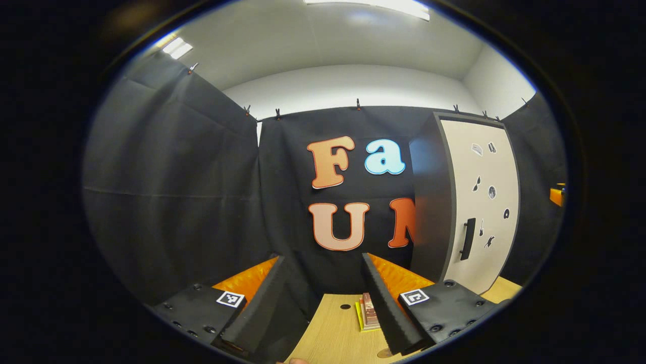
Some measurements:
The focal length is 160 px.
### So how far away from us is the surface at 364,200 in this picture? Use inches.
Approximately 34.4 inches

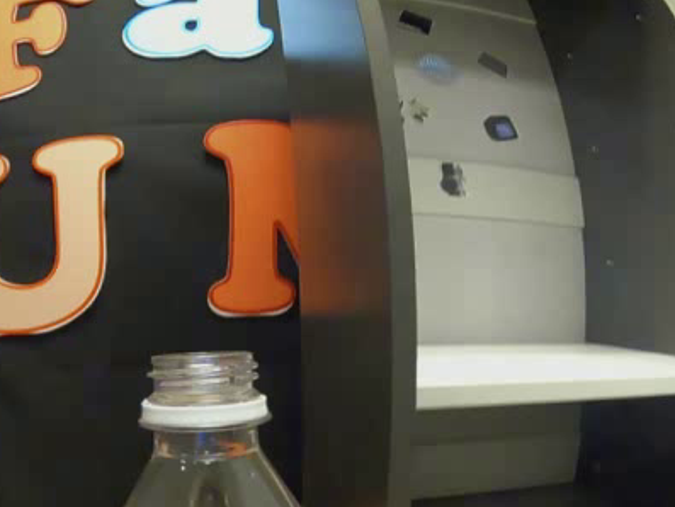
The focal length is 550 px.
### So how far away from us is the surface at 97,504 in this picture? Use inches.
Approximately 25.6 inches

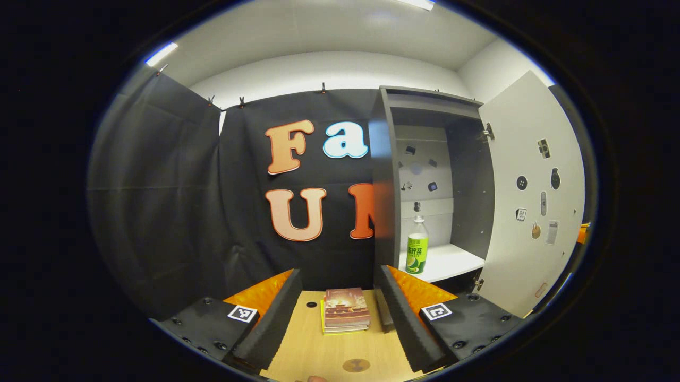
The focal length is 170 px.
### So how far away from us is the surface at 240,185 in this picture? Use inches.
Approximately 34.8 inches

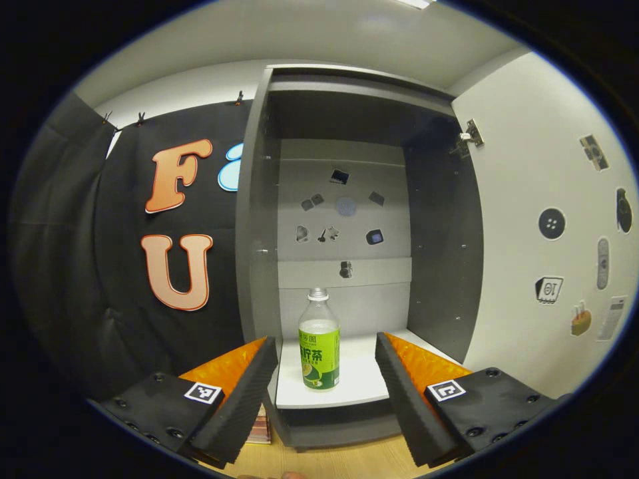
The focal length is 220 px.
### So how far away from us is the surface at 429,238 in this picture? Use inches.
Approximately 18.7 inches

